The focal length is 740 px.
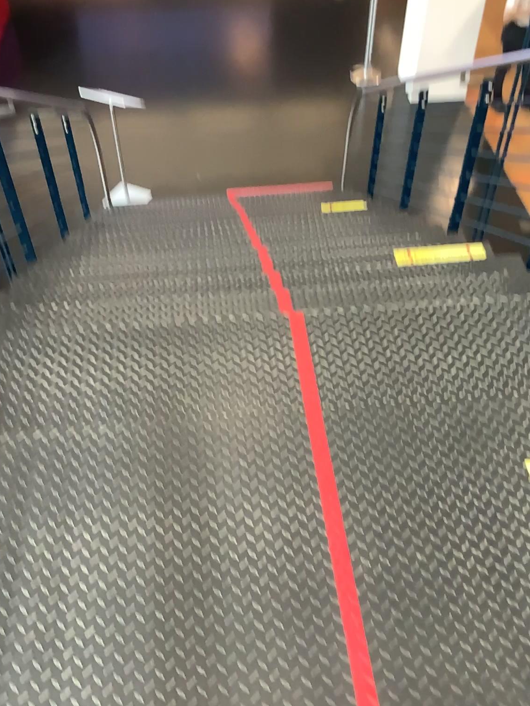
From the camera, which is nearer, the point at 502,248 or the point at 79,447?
the point at 79,447

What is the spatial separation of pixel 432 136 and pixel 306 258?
69.4 inches

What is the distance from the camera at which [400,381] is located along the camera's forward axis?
85.6 inches

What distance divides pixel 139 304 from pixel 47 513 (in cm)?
98

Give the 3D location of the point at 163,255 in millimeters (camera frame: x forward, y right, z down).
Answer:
(3590, -496, -475)

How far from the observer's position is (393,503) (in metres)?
1.92

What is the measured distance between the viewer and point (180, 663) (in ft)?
5.41

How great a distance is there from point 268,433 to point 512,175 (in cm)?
181

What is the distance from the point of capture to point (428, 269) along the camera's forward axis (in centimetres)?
288

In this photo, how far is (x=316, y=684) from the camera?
1.63 m

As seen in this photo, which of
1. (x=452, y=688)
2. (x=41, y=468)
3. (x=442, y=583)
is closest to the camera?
(x=452, y=688)

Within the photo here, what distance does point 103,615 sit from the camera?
1.72m

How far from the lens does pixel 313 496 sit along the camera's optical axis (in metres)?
1.92

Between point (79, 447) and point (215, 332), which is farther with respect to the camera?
point (215, 332)

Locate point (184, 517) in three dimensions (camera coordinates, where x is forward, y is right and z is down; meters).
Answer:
(1.89, -0.20, 0.41)

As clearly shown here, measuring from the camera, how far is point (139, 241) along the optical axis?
400 centimetres

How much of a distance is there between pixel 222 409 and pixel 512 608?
89 cm

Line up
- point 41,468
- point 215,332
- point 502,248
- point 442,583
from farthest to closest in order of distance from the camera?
point 502,248
point 215,332
point 41,468
point 442,583

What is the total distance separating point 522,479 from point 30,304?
1.78m

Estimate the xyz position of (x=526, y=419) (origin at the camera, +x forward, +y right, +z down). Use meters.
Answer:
(2.08, 0.72, 0.18)

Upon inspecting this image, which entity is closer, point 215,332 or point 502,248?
point 215,332

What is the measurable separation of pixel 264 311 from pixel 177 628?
1.12m

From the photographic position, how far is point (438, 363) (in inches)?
87.7
